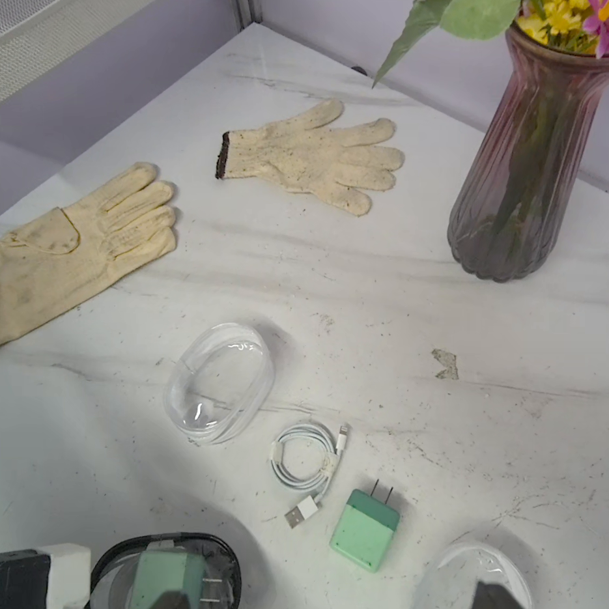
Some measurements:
gripper aperture needed for the mint green plug adapter in inches?
around 1.6 inches
